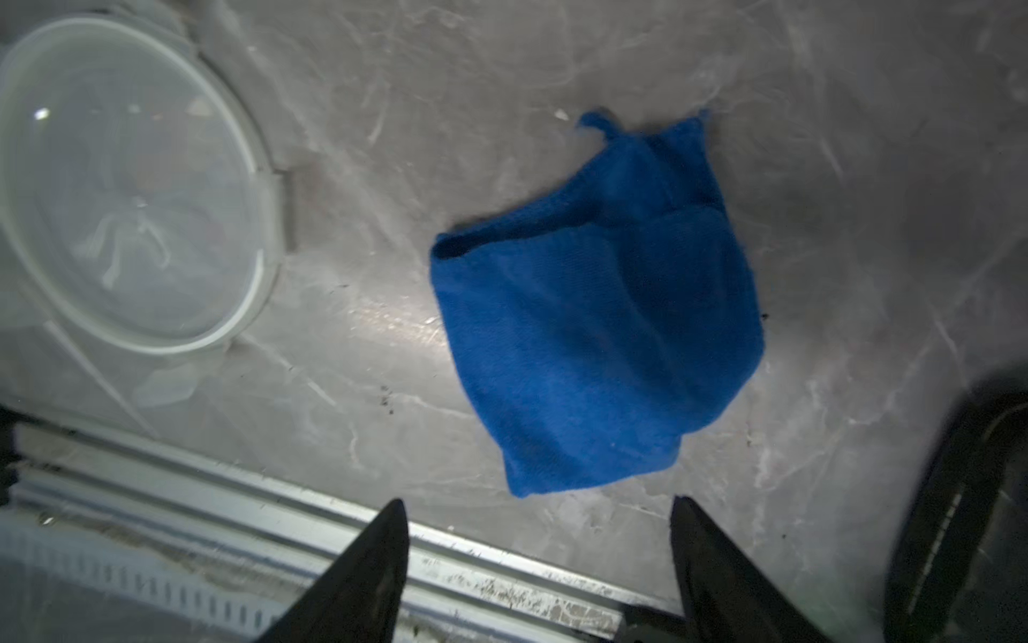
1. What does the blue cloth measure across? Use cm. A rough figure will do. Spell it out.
fourteen centimetres
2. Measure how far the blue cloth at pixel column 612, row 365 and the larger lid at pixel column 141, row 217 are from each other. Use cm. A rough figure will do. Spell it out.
twenty-six centimetres
